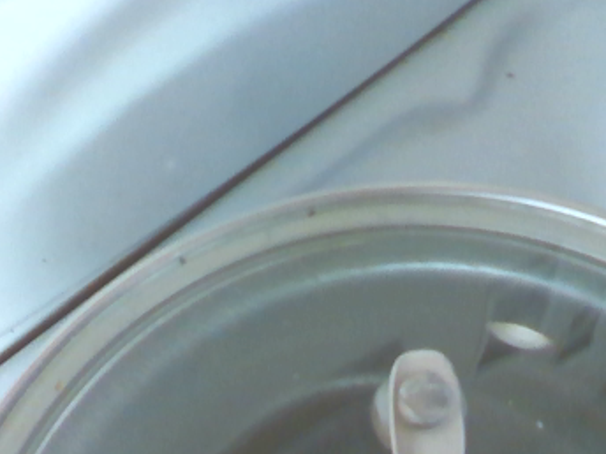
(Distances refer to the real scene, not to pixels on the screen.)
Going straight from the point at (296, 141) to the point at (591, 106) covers 9.2 centimetres.
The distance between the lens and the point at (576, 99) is 33.8 centimetres.
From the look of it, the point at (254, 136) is 30.9 centimetres from the camera.
